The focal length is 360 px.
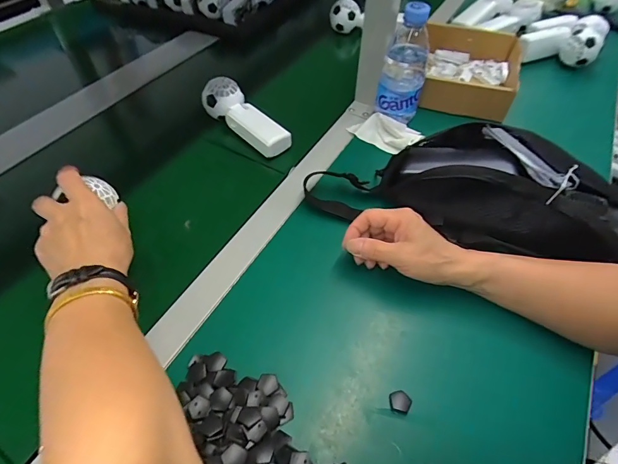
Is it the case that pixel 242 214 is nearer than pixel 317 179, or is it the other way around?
pixel 317 179

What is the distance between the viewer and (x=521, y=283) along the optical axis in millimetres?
351

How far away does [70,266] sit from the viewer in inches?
12.00

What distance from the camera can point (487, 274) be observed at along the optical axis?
13.94 inches

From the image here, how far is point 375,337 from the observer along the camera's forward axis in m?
0.360

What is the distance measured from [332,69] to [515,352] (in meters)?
0.742

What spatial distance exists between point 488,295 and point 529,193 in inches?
4.95

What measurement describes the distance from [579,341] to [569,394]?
5.1 centimetres

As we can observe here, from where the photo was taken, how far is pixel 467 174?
407 mm

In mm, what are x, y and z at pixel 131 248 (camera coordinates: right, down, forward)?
(-170, 16, 348)

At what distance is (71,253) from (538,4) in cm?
108.8

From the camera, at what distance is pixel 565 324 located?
0.349 m

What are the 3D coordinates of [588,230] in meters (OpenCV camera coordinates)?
(0.296, -0.002, 0.386)

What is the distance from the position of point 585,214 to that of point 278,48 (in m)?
0.760

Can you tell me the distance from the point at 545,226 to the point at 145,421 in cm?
41.4

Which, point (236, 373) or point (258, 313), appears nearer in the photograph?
point (236, 373)

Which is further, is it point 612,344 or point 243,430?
point 612,344

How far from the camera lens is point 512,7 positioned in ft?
2.632

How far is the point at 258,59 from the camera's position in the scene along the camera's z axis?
2.883ft

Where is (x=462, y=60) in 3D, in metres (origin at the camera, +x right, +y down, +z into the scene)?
(0.292, -0.327, 0.693)

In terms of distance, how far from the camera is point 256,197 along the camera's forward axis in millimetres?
547

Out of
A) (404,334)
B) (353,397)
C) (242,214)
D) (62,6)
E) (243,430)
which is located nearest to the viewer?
(243,430)

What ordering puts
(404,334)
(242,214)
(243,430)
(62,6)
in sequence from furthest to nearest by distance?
(62,6) → (242,214) → (404,334) → (243,430)
